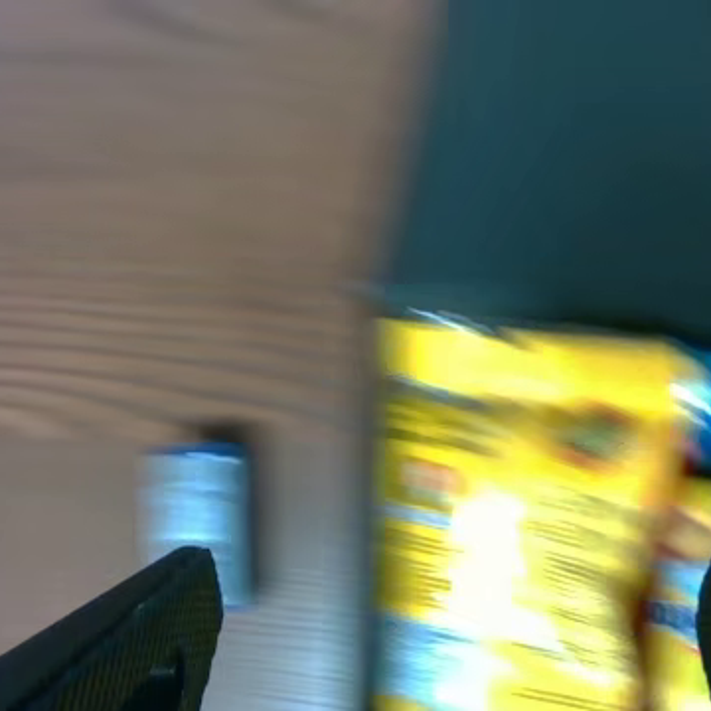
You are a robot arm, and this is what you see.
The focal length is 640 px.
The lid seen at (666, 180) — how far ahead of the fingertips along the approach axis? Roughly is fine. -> Still 18 cm.
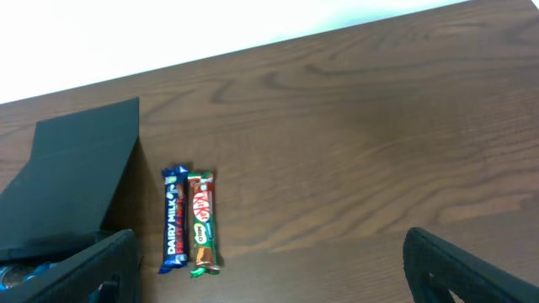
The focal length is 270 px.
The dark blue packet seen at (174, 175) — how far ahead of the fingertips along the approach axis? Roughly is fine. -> Still 28 cm.
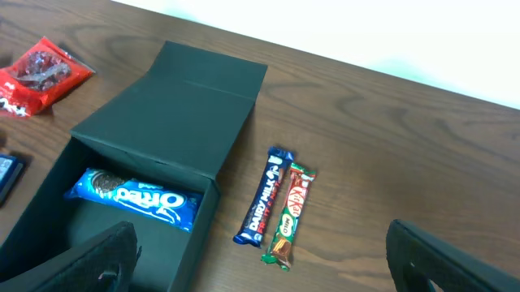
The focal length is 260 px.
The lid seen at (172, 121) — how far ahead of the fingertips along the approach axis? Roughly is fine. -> Still 28 cm.
